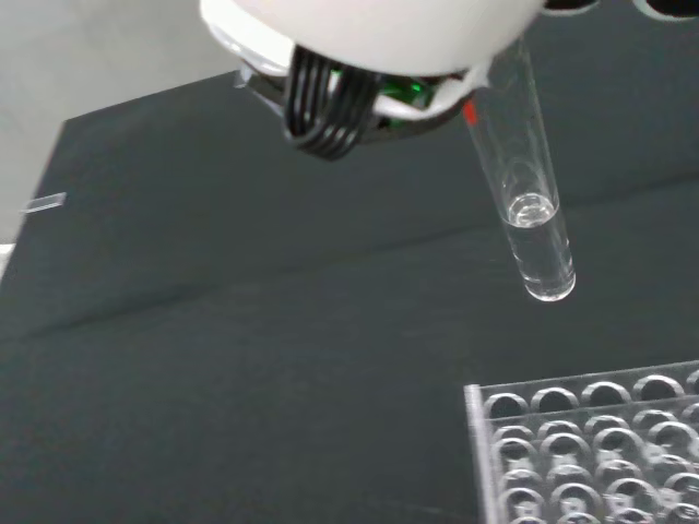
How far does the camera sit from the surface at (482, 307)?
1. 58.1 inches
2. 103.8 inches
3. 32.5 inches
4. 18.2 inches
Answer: 4.
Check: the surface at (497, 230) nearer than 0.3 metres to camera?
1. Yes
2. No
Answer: 2.
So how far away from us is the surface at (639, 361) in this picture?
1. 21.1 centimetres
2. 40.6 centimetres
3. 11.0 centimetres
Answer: 2.
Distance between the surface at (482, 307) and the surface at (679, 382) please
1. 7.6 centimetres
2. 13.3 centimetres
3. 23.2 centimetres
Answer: 2.
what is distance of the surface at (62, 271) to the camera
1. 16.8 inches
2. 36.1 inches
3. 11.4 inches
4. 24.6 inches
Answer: 4.
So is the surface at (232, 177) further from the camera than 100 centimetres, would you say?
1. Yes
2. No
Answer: 2.
